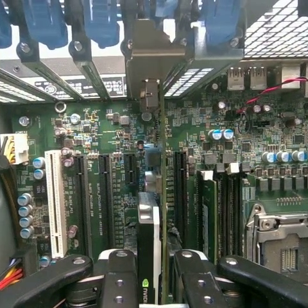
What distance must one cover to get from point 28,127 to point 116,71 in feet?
0.28

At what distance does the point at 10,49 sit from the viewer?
9.6cm

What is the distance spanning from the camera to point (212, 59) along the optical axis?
103 millimetres

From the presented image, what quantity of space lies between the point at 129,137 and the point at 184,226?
0.09 metres

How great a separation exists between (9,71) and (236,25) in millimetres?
98

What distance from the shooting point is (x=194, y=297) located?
0.08m

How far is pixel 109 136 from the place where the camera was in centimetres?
20.7

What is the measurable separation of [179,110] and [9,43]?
14.2 centimetres

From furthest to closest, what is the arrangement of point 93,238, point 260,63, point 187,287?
point 93,238, point 260,63, point 187,287

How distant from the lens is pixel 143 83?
0.14 meters

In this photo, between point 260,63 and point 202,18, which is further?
point 260,63

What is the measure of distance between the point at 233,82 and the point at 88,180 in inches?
5.46

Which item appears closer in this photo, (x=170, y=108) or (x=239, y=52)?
(x=239, y=52)

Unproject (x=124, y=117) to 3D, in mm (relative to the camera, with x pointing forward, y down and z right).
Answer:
(206, -30, -24)

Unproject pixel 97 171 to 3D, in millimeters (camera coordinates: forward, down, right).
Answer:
(208, 14, -47)

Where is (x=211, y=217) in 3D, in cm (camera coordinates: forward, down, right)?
(19.8, 4.9, 4.4)

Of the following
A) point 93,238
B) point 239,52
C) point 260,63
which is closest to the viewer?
point 239,52

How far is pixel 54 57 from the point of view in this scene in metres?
0.10

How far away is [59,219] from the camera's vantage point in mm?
197

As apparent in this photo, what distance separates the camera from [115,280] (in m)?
0.08

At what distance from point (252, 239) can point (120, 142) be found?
140 mm

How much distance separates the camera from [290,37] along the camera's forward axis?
141 mm
